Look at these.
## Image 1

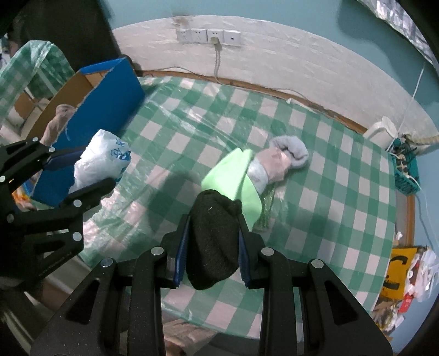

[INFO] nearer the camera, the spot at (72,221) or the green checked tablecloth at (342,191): The spot at (72,221)
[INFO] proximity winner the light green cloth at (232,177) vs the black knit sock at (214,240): The black knit sock
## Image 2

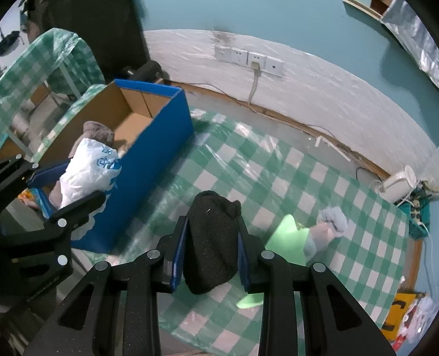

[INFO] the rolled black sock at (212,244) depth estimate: 9 centimeters
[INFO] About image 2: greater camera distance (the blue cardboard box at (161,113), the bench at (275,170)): The bench
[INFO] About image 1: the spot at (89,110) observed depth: 21 centimeters
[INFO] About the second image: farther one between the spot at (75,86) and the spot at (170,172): The spot at (75,86)
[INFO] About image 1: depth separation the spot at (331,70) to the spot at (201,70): 32 centimeters
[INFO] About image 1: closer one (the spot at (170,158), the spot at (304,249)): The spot at (304,249)
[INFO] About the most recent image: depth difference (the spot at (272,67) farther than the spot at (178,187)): 36 centimeters
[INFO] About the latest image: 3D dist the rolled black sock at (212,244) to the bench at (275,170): 25 centimeters
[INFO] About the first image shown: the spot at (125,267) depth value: 7 centimeters
